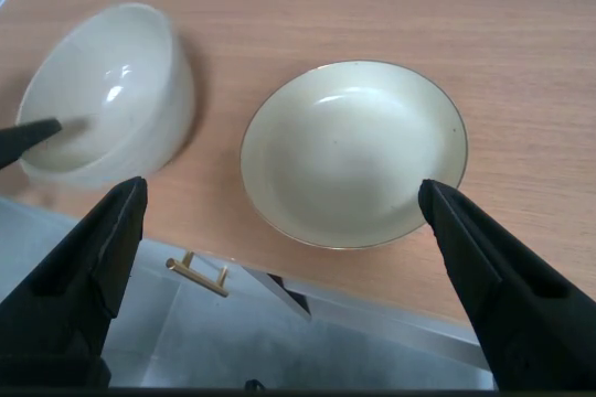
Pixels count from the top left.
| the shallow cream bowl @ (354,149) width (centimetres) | 16.9 |
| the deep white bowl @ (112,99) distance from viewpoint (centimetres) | 39.8 |
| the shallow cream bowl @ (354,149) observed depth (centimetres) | 28.9 |
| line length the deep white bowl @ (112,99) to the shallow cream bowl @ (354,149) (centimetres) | 27.1 |
